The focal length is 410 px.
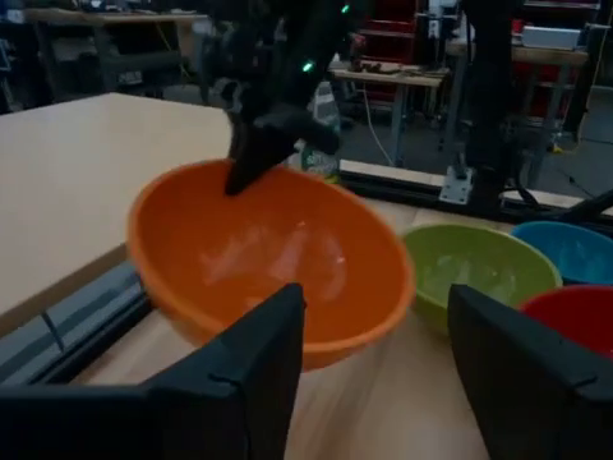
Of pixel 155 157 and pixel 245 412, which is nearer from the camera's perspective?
pixel 245 412

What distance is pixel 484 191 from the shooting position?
707 millimetres

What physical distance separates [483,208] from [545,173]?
9.137ft

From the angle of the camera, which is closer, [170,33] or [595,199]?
[595,199]

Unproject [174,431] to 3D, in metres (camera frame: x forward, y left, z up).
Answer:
(0.038, 0.012, -0.018)

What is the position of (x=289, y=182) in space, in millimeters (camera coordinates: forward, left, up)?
(419, 16, 48)

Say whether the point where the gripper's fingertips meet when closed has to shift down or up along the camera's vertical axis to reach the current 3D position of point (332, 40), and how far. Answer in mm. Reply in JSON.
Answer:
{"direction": "up", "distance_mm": 185}

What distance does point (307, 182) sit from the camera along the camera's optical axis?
0.421m

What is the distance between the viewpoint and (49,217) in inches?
25.72

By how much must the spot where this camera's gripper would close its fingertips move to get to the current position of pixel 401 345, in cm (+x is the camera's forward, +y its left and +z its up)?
(35.1, -8.7, -11.1)

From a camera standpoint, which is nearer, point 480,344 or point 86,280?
point 480,344

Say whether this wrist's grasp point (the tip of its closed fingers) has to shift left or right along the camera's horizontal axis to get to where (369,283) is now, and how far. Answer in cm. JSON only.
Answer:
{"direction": "right", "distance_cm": 3.7}

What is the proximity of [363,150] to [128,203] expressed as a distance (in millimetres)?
2828

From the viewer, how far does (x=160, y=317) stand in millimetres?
513

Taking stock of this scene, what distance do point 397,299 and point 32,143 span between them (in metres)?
0.944

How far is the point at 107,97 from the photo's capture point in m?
1.334

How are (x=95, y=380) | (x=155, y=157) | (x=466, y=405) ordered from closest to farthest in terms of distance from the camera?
(x=466, y=405) < (x=95, y=380) < (x=155, y=157)

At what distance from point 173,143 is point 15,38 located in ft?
11.397

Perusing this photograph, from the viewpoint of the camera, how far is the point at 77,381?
17.09 inches

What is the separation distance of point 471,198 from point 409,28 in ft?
10.302

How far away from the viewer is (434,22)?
258.3cm

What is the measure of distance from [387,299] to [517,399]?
0.875 feet

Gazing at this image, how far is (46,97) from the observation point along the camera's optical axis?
12.249 ft

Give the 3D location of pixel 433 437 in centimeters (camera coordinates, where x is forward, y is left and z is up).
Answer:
(36.0, -11.5, -18.7)

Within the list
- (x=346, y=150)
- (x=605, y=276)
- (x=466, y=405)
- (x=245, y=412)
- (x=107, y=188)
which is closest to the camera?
(x=245, y=412)

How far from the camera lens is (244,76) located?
0.349 metres

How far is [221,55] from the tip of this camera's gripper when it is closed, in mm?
285
